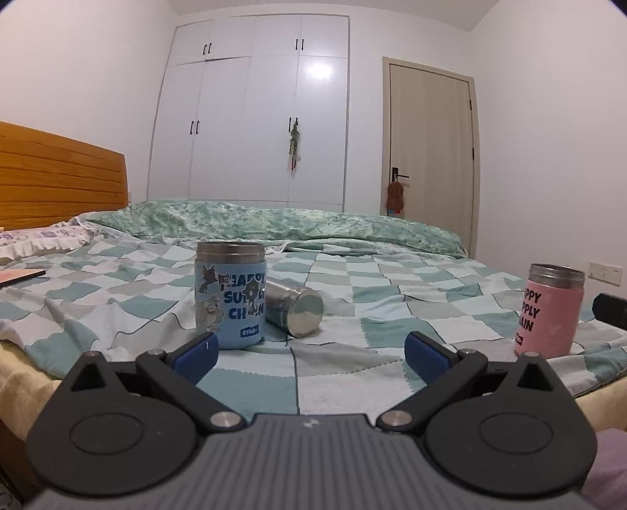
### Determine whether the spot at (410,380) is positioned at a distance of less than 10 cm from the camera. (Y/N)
N

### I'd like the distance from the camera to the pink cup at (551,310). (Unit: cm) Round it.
Maybe 24 cm.

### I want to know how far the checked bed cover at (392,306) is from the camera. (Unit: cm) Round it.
It's roughly 50 cm from the lens.

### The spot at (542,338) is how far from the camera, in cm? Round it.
25 cm or so.

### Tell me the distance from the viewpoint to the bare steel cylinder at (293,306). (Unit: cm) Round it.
It's roughly 35 cm from the lens.

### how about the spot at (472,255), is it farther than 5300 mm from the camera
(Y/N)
N

